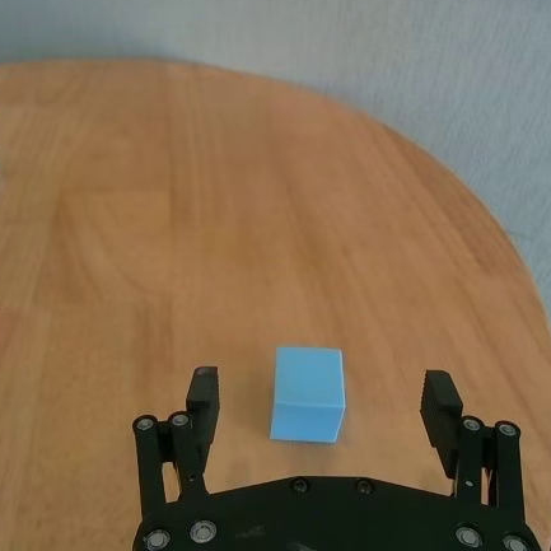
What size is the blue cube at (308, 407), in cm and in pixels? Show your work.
Physical span ≈ 4.1 cm
Endpoints: (306, 440), (313, 348)
Span in the image = √((313 - 306)² + (440 - 348)²) = 92 px
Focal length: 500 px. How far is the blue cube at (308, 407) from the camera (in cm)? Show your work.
Distance = focal length × physical span / span in the image = 500 × 4.1 / 92 = 22.3 cm
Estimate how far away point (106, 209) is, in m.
0.338
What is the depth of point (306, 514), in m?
0.099
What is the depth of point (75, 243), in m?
0.311
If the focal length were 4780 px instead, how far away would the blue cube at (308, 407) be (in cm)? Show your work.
Distance = focal length × physical span / span in the image = 4780 × 4.1 / 92 = 213.0 cm
